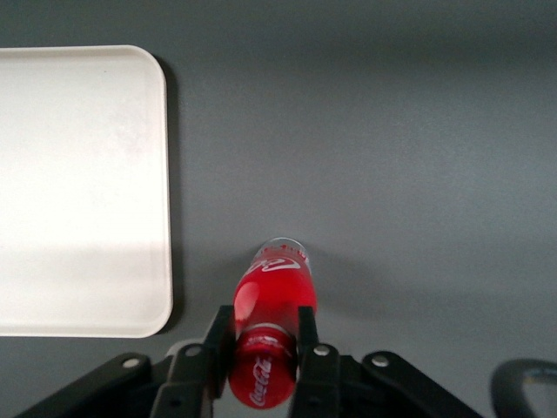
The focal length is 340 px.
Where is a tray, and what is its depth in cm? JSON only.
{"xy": [85, 234], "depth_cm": 31.5}
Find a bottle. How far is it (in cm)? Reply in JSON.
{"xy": [275, 285], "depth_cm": 18.5}
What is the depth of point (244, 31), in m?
0.297
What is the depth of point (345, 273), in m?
0.309
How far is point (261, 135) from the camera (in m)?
0.303
